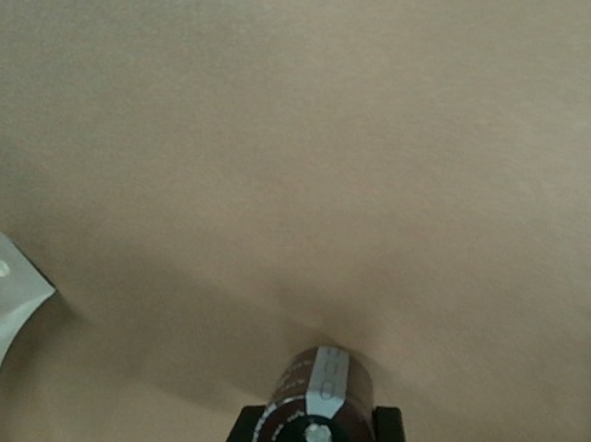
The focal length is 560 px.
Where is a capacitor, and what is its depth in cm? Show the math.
Position in the image: (313, 441)
Opposite edges: (255, 429), (371, 425)
Size in the image = √((371 − 255)² + (429 − 425)²) = 116 px
True size ≈ 2.8 cm
Distance = focal length × true size ÷ size in the image = 560 × 2.8 ÷ 116 = 13.5 cm
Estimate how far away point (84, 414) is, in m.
0.179
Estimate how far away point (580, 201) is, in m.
0.159
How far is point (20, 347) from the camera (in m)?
0.174
